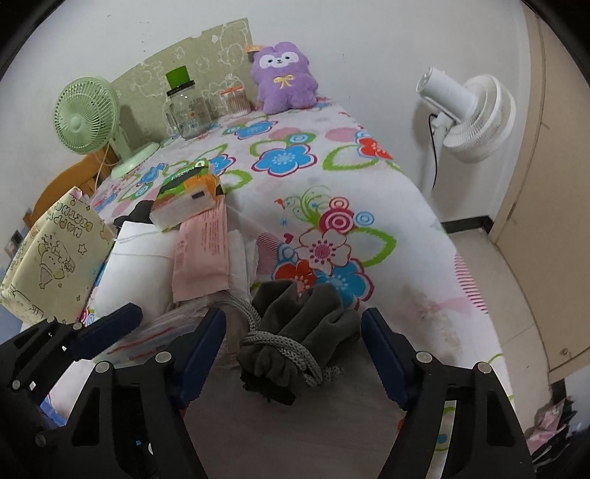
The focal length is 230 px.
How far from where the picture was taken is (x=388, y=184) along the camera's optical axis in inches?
7.67

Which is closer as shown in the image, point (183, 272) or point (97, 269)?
point (183, 272)

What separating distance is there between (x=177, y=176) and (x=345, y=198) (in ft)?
0.507

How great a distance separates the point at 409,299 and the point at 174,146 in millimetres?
574

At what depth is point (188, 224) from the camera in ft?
0.523

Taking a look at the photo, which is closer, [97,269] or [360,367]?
[360,367]

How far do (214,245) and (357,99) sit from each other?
2.068 ft

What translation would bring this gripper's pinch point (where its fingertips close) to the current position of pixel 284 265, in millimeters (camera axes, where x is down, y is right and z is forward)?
(-28, -7, 28)

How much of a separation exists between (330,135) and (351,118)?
97mm

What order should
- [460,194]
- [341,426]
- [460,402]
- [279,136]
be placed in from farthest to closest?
[460,194] > [279,136] > [341,426] > [460,402]

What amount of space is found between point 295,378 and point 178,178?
0.183 m

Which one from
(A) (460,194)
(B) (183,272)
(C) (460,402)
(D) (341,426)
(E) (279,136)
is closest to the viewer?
(C) (460,402)

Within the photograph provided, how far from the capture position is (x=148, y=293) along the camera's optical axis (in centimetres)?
13.4

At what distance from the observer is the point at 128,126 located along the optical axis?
50.3 centimetres

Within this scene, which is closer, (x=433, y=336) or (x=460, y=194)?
(x=433, y=336)

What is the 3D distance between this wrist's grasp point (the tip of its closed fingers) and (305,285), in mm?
22

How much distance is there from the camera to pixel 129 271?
138mm

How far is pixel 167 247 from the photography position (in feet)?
0.513

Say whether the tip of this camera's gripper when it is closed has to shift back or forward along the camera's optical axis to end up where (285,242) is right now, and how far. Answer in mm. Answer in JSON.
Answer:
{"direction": "forward", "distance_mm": 42}

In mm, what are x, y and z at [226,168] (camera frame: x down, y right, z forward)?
(-113, -90, 283)

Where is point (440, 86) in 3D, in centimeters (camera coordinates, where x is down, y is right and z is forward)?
(-39.3, 34.7, 33.9)

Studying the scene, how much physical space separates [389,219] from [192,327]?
0.157m

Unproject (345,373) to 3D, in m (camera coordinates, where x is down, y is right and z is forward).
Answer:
(0.062, 0.027, 0.103)

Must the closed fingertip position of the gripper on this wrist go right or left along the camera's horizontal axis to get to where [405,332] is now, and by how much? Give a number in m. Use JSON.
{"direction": "right", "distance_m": 0.061}

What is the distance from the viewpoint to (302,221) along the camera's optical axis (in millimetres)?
182

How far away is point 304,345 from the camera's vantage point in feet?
0.285

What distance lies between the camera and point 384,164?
219 millimetres
